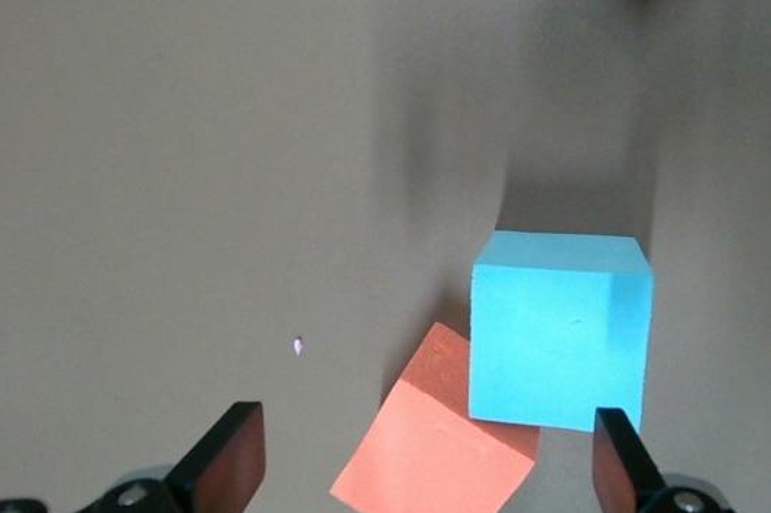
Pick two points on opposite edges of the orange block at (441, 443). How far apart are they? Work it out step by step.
Real size ≈ 5.9 cm
Edges: (382, 406), (514, 490)
Apparent size = √((514 - 382)² + (490 - 406)²) = 156 px
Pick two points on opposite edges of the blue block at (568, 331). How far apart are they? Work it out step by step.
Real size ≈ 6.0 cm
Edges: (472, 326), (647, 336)
Apparent size = √((647 - 472)² + (336 - 326)²) = 175 px
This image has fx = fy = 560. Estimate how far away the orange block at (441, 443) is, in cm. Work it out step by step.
Distance = focal length × real size / apparent size = 560 × 5.9 / 156 = 21.2 cm
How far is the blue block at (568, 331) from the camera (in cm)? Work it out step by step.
Distance = focal length × real size / apparent size = 560 × 6.0 / 175 = 19.2 cm
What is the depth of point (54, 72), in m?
0.28
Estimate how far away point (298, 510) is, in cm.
30.3
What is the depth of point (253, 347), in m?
0.29
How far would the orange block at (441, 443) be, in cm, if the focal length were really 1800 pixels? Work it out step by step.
Distance = focal length × real size / apparent size = 1800 × 5.9 / 156 = 68.1 cm
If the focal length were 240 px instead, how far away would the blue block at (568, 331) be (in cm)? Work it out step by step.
Distance = focal length × real size / apparent size = 240 × 6.0 / 175 = 8.2 cm
